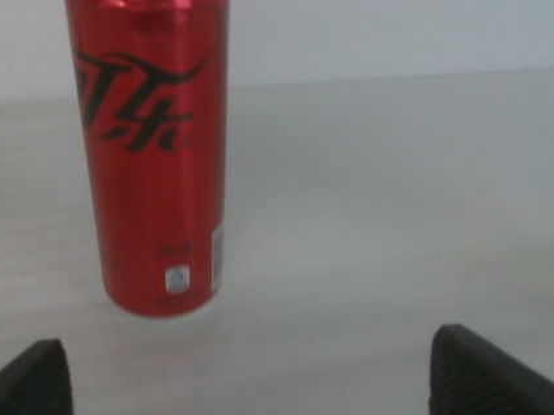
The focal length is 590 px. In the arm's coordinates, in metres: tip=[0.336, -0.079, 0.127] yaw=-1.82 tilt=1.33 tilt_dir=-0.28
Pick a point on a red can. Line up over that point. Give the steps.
Red can: at (149, 145)
Spot straight below the gripper: below the picture
Error right in the picture ≈ -0.033 m
Error up in the picture ≈ 0.111 m
Picture right, in the arm's axes = (cos(yaw), sin(yaw)) = (cos(-1.82), sin(-1.82)) = (-0.247, -0.969)
Picture up, in the arm's axes = (-sin(yaw), cos(yaw)) = (0.969, -0.247)
Move = error right × picture right + error up × picture up = -0.033 × (-0.247, -0.969) + 0.111 × (0.969, -0.247) = (0.116, 0.005) m
Target = tip + move = (0.336, -0.079) + (0.116, 0.005) = (0.452, -0.074) m
Distance to move = √(0.116² + 0.005²) = 0.116 m
Lined up to begin with (within 0.02 m)? 0.116 ≥ 0.02, so no
